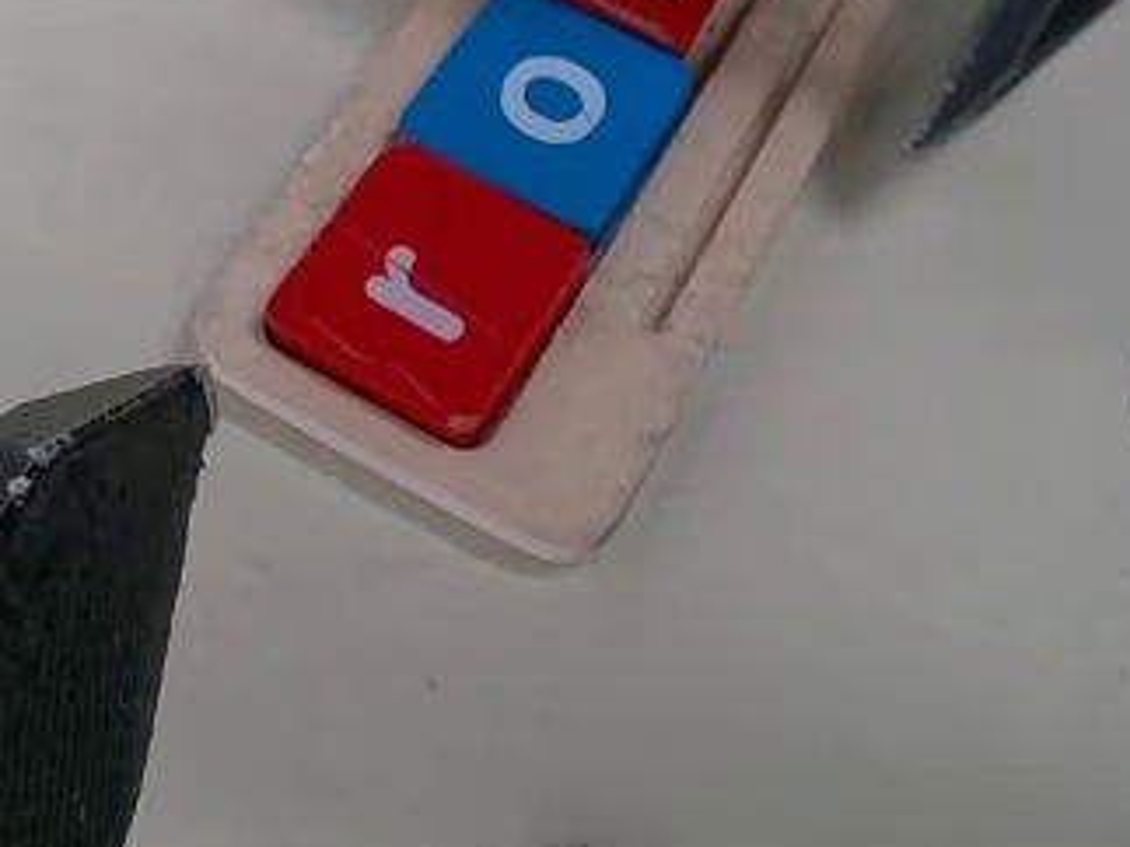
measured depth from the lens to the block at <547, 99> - 18 cm
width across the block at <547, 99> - 3 cm
